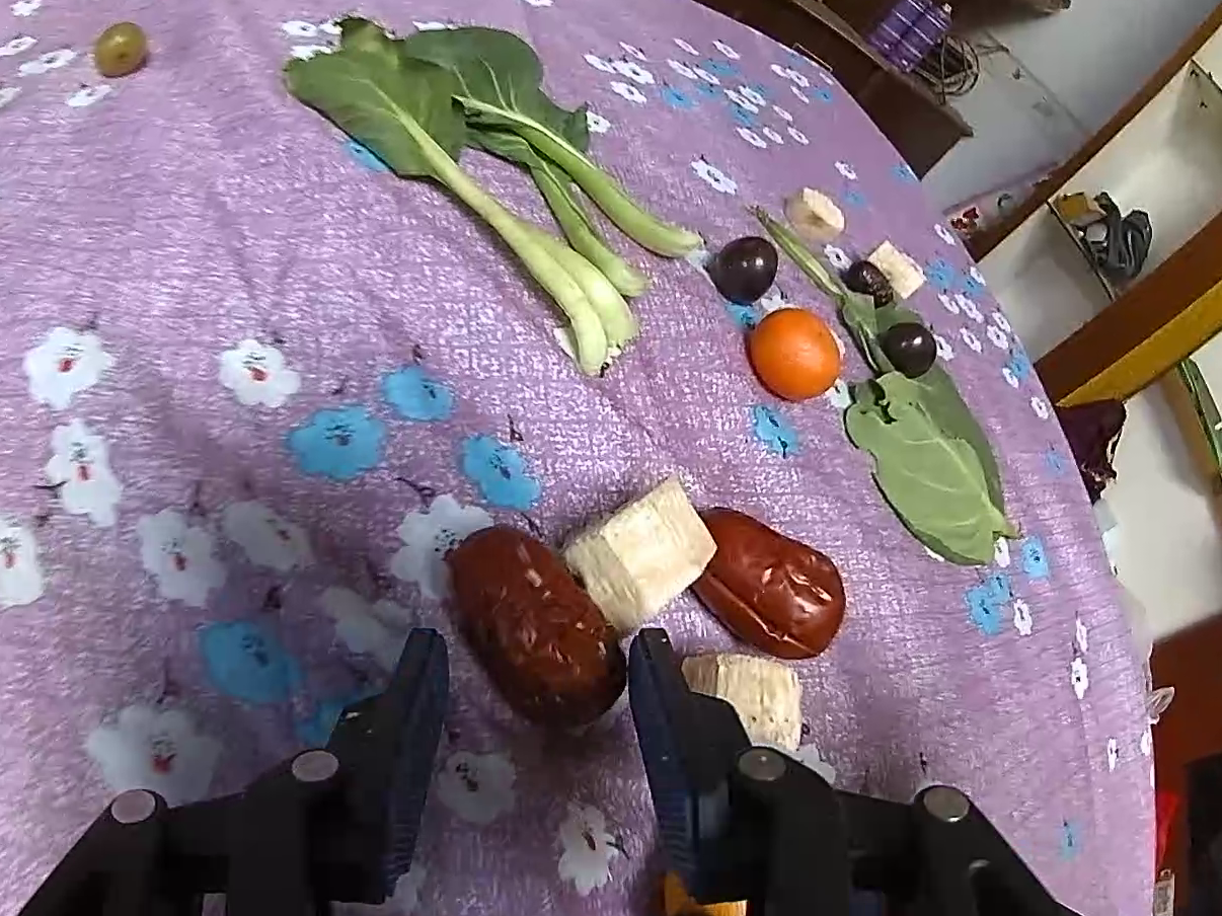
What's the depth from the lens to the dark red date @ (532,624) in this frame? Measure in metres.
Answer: Approximately 0.120 m.
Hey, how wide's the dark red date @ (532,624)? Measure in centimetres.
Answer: Approximately 2.7 cm.
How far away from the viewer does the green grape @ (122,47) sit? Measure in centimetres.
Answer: Approximately 15.8 cm.
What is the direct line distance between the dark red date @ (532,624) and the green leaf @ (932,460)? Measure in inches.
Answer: Approximately 8.0 in.
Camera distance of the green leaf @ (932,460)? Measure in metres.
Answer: Approximately 0.226 m.
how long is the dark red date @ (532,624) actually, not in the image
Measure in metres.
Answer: Approximately 0.047 m.
